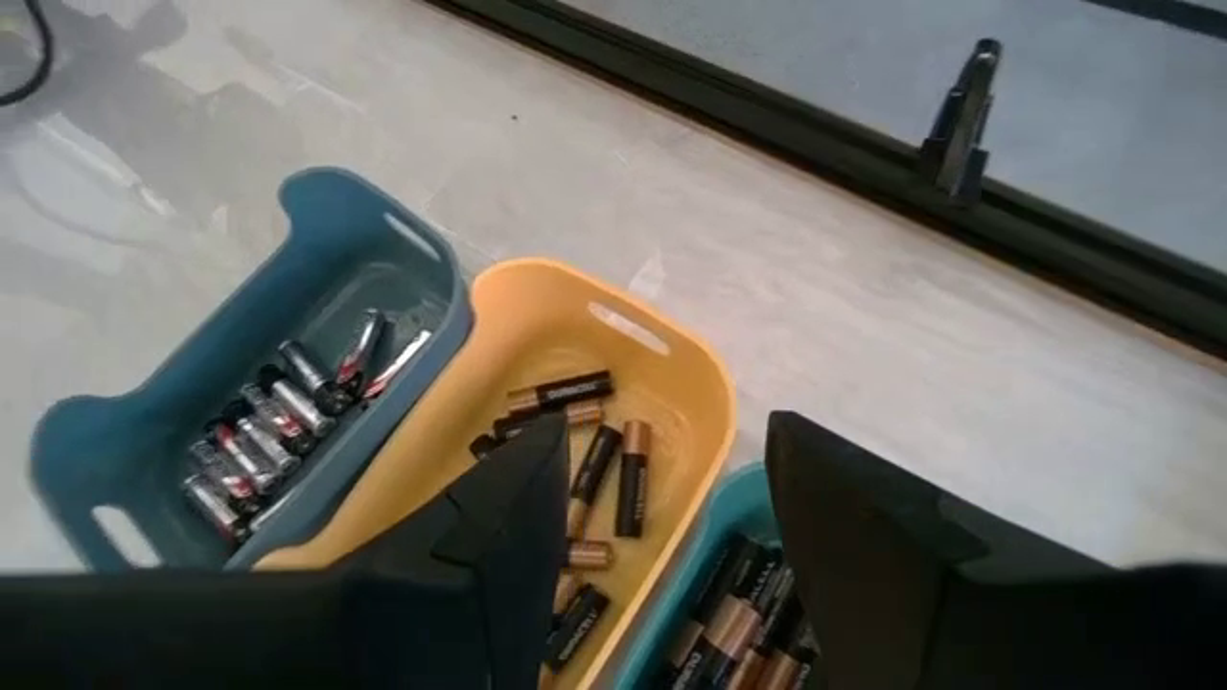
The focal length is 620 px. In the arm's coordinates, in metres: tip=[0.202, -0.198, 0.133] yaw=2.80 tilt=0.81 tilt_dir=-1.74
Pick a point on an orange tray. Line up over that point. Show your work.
Orange tray: pixel (693, 391)
Where the gripper would land: (696, 517)
Offset right in the picture ≈ -0.001 m
Offset up in the picture ≈ 0.046 m
Picture right, in the arm's axes = (cos(yaw), sin(yaw)) = (cos(2.80), sin(2.80)) = (-0.942, 0.335)
Picture up, in the arm's axes = (-sin(yaw), cos(yaw)) = (-0.335, -0.942)
Move = offset right * picture right + offset up * picture up = -0.001 * (-0.942, 0.335) + 0.046 * (-0.335, -0.942) = (-0.014, -0.044) m
Target = tip + move = (0.202, -0.198) + (-0.014, -0.044) = (0.188, -0.242) m
Distance to move = sqrt((-0.014)^2 + (-0.044)^2) = 0.046 m
Lined up to begin with (within 0.02 m)? 0.046 >= 0.02, so no
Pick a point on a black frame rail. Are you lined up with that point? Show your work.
Black frame rail: pixel (806, 163)
Where the gripper would land: (696, 517)
Offset right in the picture ≈ 0.055 m
Offset up in the picture ≈ 0.163 m
Picture right, in the arm's axes = (cos(yaw), sin(yaw)) = (cos(2.80), sin(2.80)) = (-0.942, 0.335)
Picture up, in the arm's axes = (-sin(yaw), cos(yaw)) = (-0.335, -0.942)
Move = offset right * picture right + offset up * picture up = 0.055 * (-0.942, 0.335) + 0.163 * (-0.335, -0.942) = (-0.106, -0.135) m
Target = tip + move = (0.202, -0.198) + (-0.106, -0.135) = (0.096, -0.333) m
Distance to move = sqrt((-0.106)^2 + (-0.135)^2) = 0.172 m
Lined up (within 0.02 m)? 0.172 >= 0.02, so no
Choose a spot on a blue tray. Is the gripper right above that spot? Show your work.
Blue tray: pixel (133, 432)
Where the gripper would land: (696, 517)
Offset right in the picture ≈ -0.225 m
Offset up in the picture ≈ 0.041 m
Picture right, in the arm's axes = (cos(yaw), sin(yaw)) = (cos(2.80), sin(2.80)) = (-0.942, 0.335)
Picture up, in the arm's axes = (-sin(yaw), cos(yaw)) = (-0.335, -0.942)
Move = offset right * picture right + offset up * picture up = -0.225 * (-0.942, 0.335) + 0.041 * (-0.335, -0.942) = (0.198, -0.114) m
Target = tip + move = (0.202, -0.198) + (0.198, -0.114) = (0.400, -0.312) m
Distance to move = sqrt(0.198^2 + (-0.114)^2) = 0.228 m
Lined up (within 0.02 m)? 0.228 >= 0.02, so no
